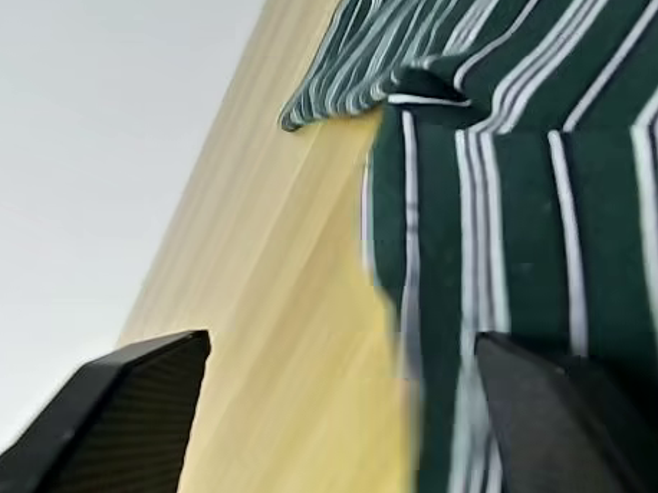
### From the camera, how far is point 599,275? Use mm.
About 89 mm.

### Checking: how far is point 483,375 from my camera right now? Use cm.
Somewhere near 9.1 cm.

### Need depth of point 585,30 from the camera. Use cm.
About 12.0 cm.

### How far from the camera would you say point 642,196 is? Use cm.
About 8.6 cm from the camera.

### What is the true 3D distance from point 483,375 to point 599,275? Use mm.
Best guess: 32 mm.

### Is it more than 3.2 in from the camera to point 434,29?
yes

